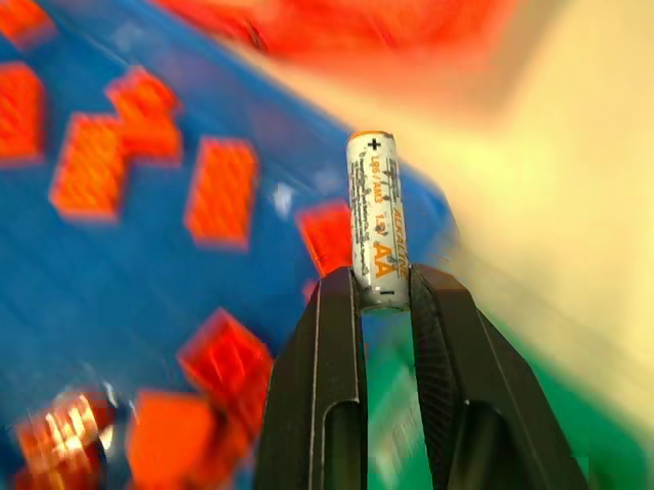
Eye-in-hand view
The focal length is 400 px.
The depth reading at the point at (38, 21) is 26.3 centimetres.
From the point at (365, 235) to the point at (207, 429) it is 12.3 centimetres.
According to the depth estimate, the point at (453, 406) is 6.0 centimetres from the camera.
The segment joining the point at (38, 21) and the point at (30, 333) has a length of 20.7 centimetres.
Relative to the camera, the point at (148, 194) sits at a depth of 22.6 centimetres.
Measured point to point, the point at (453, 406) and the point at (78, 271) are 21.2 centimetres apart.
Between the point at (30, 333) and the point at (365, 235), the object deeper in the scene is the point at (30, 333).
